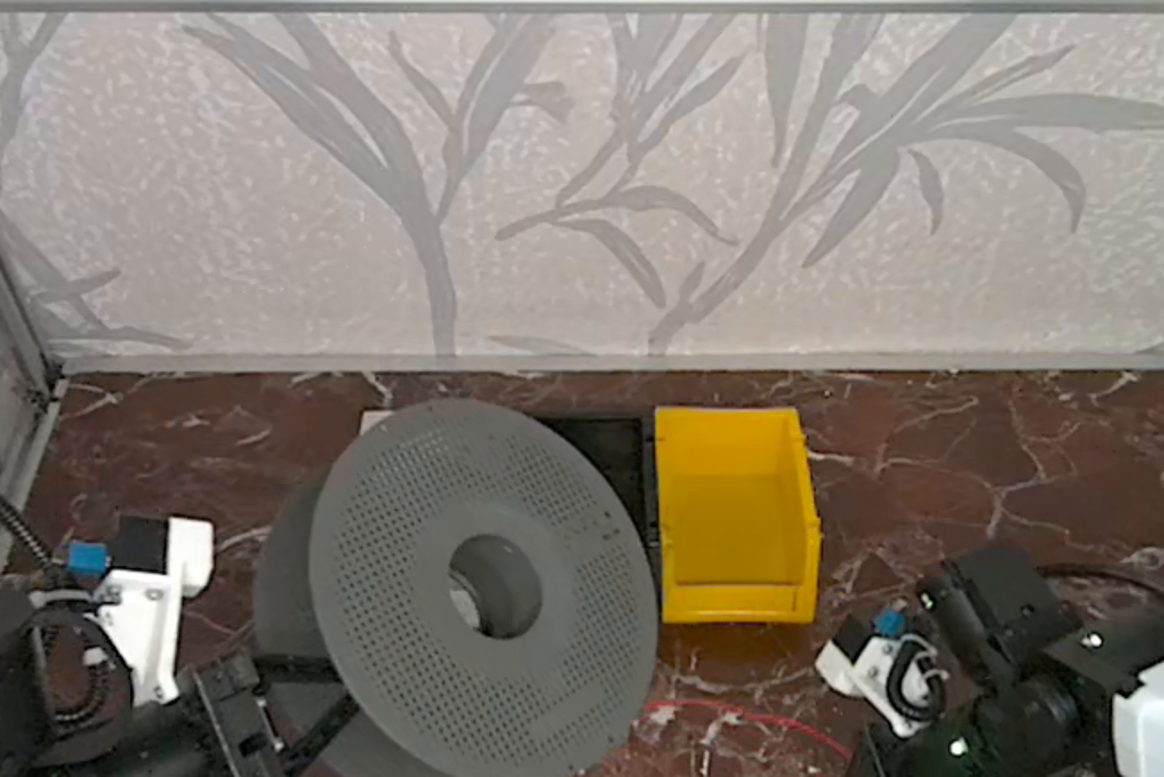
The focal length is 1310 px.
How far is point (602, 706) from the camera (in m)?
0.668
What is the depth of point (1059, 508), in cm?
113.5
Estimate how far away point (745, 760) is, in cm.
97.8
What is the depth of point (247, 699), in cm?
60.0
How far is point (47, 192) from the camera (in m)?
1.126
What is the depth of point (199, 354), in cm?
127.3
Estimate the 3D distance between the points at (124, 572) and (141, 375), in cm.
68.0
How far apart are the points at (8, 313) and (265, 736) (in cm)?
74.4
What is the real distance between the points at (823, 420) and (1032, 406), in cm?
19.7
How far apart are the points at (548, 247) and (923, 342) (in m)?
0.380
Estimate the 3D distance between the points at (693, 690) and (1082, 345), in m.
0.557
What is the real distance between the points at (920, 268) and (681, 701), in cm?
47.4
